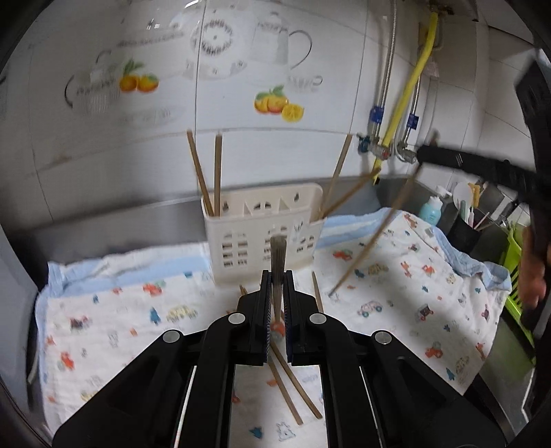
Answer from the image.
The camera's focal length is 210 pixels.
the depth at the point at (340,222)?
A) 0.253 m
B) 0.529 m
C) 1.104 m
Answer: B)
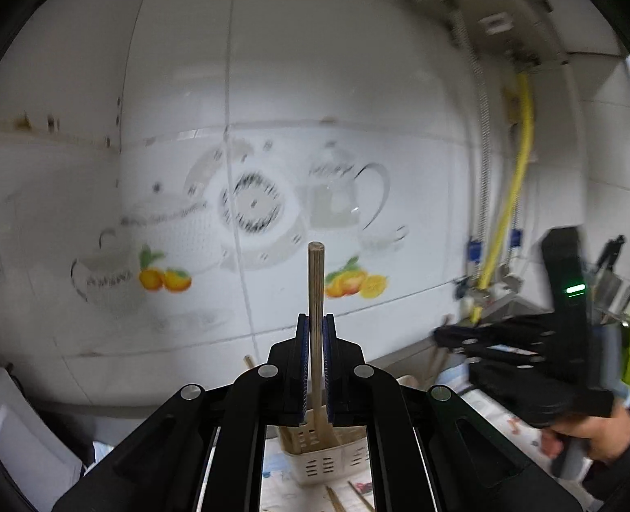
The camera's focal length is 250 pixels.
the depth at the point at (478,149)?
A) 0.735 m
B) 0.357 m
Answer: B)
